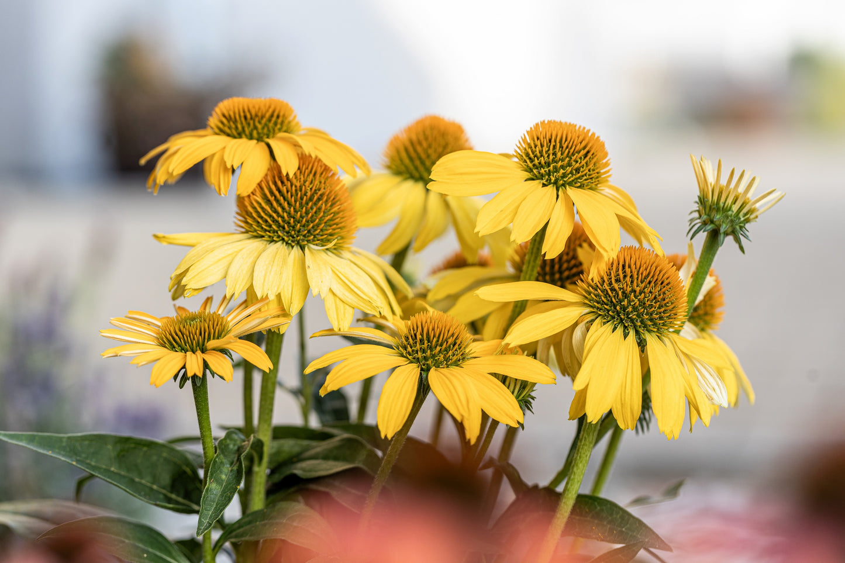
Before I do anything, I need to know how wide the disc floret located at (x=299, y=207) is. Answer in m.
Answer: 0.038 m
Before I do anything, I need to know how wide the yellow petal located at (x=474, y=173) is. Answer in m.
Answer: 0.014 m
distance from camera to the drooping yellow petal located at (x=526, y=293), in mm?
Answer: 293 mm
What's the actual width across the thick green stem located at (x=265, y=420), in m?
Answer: 0.004 m
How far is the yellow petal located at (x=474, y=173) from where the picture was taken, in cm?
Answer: 31.0 cm
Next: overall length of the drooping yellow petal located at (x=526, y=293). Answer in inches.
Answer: 1.2 in
